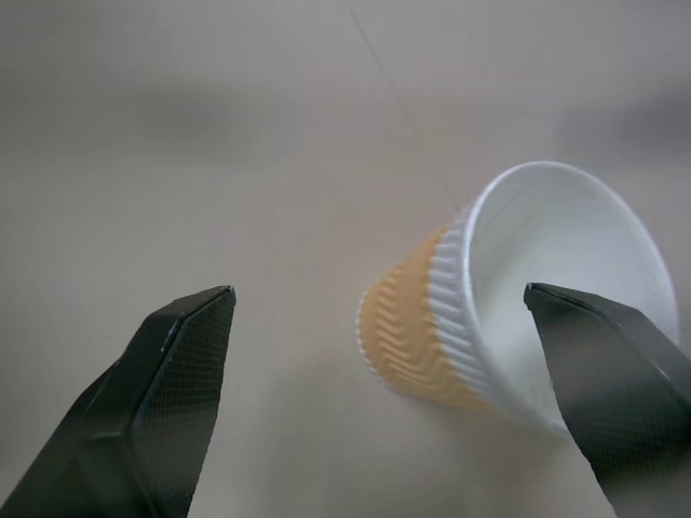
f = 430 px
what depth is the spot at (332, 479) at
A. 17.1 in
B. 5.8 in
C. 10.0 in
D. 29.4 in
B
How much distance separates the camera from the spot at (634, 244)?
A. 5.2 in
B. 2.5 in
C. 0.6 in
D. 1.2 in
A
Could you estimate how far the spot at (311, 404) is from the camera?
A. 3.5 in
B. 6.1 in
B
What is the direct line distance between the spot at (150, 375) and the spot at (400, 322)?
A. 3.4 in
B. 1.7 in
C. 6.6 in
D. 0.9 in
A
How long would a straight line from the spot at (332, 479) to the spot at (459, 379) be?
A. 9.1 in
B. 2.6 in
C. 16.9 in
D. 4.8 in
B
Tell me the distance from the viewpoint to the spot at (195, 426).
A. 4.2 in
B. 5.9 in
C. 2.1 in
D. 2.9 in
D
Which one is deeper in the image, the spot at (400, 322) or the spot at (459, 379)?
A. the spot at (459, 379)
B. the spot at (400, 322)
B
